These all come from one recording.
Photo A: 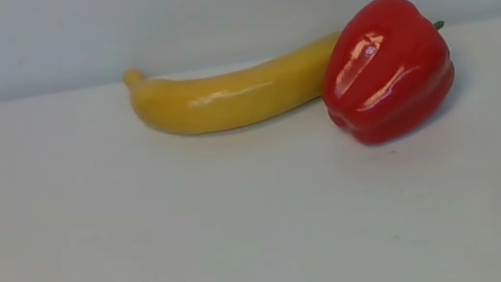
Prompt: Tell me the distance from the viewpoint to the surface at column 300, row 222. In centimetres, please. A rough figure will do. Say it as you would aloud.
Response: Fifty-four centimetres.

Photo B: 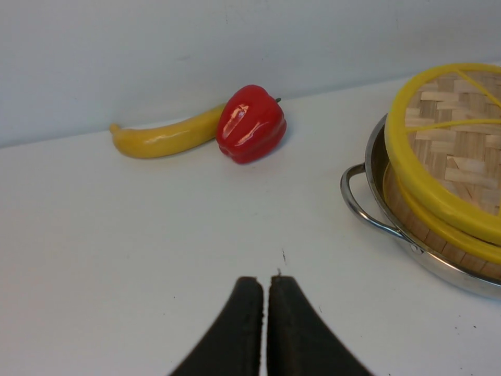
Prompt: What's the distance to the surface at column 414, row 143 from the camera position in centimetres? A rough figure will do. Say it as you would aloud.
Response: Forty-five centimetres.

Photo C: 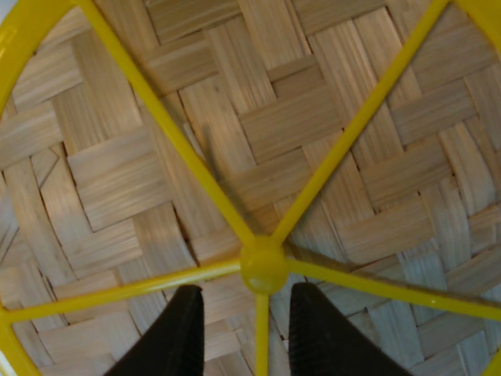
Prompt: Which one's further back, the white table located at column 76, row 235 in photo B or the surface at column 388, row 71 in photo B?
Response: The surface at column 388, row 71 in photo B.

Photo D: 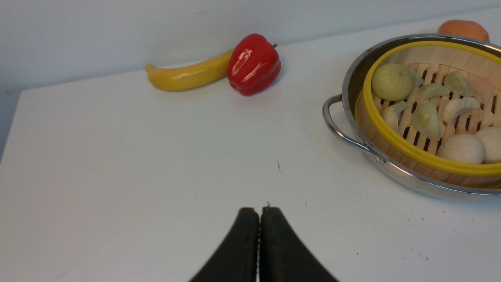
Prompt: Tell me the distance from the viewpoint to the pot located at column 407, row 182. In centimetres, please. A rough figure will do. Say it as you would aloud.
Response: Forty-two centimetres.

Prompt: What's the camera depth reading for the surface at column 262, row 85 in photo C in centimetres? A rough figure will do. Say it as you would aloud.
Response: Fifteen centimetres.

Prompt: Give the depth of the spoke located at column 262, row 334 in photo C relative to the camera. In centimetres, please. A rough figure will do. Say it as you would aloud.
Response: Sixteen centimetres.

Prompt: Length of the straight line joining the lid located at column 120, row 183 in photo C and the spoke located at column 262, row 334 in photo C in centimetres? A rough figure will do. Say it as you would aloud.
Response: Seven centimetres.

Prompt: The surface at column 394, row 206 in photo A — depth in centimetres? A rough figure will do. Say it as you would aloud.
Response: Fifty-four centimetres.

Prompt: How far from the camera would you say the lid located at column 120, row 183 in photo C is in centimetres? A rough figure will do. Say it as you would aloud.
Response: Fifteen centimetres.

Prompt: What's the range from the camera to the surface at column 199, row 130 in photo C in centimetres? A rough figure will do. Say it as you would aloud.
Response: Fifteen centimetres.

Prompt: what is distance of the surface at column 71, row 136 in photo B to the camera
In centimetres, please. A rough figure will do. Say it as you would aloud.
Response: Sixty-four centimetres.

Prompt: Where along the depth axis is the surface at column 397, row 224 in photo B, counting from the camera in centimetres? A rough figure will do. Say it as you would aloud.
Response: Forty-two centimetres.

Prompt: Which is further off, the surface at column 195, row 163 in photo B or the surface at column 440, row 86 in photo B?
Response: The surface at column 195, row 163 in photo B.

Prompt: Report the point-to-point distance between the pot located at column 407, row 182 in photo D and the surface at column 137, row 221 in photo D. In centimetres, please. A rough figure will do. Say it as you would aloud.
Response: Thirty-three centimetres.

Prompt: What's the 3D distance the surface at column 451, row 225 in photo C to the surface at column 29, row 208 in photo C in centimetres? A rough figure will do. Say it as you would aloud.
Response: Fourteen centimetres.

